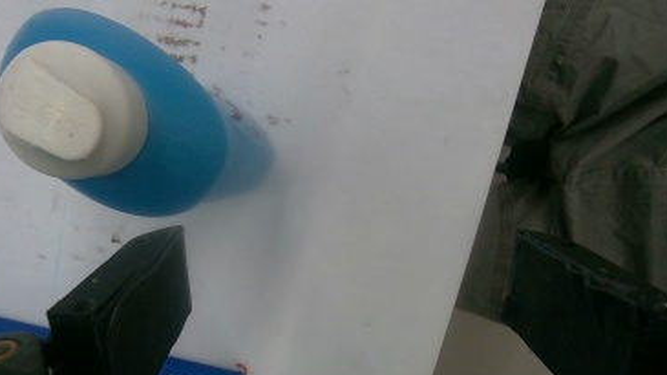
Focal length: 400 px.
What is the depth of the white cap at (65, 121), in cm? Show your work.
Physical span ~ 3.1 cm
Endpoints: (41, 171), (99, 55)
Apparent span = sqrt((99 - 41)**2 + (171 - 55)**2) = 130 px
Depth = focal length * physical span / apparent span = 400 * 3.1 / 130 = 9.5 cm
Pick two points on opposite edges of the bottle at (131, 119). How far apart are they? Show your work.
Physical span ~ 4.8 cm
Endpoints: (91, 198), (165, 55)
Apparent span = sqrt((165 - 91)**2 + (198 - 55)**2) = 161 px
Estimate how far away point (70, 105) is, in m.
0.09
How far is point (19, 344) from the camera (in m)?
0.06
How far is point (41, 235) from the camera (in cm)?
29.0
